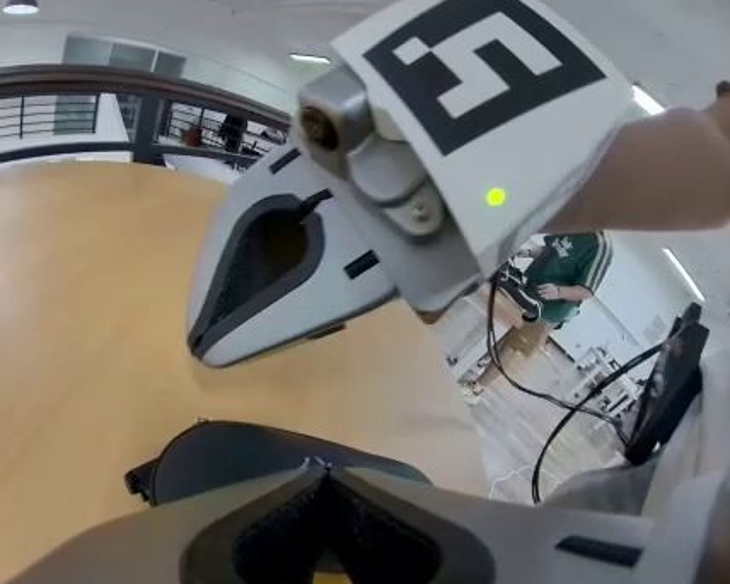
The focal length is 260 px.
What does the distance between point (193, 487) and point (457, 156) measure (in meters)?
0.16

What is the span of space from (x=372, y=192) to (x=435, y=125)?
3.7 centimetres

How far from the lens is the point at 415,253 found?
0.367 ft

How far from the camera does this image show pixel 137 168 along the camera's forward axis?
45.9 centimetres

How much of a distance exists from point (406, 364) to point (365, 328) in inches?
2.83

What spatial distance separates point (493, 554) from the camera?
0.095ft

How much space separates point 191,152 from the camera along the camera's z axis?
0.80 meters

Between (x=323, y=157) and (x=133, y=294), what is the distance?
0.705ft

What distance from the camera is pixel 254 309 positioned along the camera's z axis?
4.56 inches

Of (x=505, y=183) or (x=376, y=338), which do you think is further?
(x=376, y=338)

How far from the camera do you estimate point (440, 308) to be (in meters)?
0.11

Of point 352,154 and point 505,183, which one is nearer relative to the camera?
point 505,183

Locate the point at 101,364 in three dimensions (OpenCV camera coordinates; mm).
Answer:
(-185, 43, 120)

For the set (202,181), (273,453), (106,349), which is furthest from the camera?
(202,181)

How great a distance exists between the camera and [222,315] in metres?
0.12

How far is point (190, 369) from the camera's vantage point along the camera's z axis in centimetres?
16.1

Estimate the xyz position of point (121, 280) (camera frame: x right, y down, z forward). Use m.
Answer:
(-0.236, -0.023, 0.189)

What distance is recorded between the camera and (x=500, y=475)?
1.40 meters

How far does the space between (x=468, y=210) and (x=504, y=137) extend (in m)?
0.03

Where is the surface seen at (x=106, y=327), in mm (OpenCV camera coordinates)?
(-206, 18, 144)

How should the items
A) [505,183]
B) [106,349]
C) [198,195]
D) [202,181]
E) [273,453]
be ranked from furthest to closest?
[202,181] → [198,195] → [106,349] → [273,453] → [505,183]

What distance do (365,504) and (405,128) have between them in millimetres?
119

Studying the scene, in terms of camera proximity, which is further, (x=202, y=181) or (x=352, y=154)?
(x=202, y=181)
